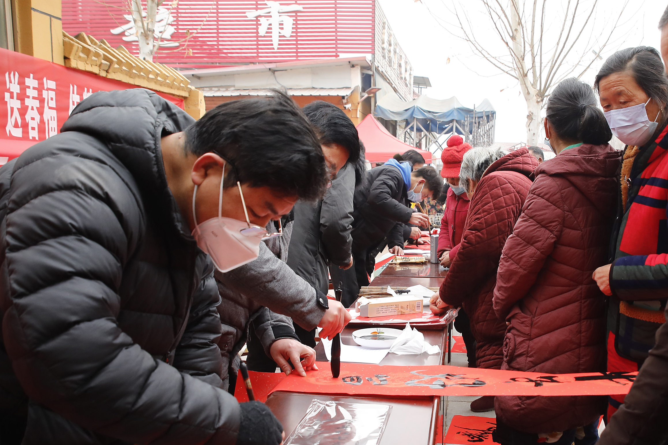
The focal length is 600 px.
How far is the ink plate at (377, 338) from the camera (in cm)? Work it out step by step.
Opposite edges: (352, 333), (400, 335)
Real size parallel to the image plane ≈ 21.1 cm
Size in pixels = √((400 - 352)² + (335 - 333)²) = 48 px
Depth = focal length · real size / size in pixels = 600 · 21.1 / 48 = 263.8 cm
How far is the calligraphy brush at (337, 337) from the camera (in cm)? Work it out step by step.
Opposite edges: (336, 287), (335, 378)
Real size parallel to the image plane ≈ 30.0 cm
Size in pixels = √((336 - 335)² + (378 - 287)²) = 91 px
Depth = focal length · real size / size in pixels = 600 · 30.0 / 91 = 197.8 cm
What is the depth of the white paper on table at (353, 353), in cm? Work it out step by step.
Opposite edges: (318, 344), (386, 355)
Real size parallel to the image plane ≈ 27.6 cm
Size in pixels = √((386 - 318)² + (355 - 344)²) = 69 px
Depth = focal length · real size / size in pixels = 600 · 27.6 / 69 = 240.0 cm
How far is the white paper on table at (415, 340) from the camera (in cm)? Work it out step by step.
Opposite edges: (390, 349), (440, 349)
Real size parallel to the image plane ≈ 21.2 cm
Size in pixels = 440 - 390 = 50 px
Depth = focal length · real size / size in pixels = 600 · 21.2 / 50 = 254.4 cm
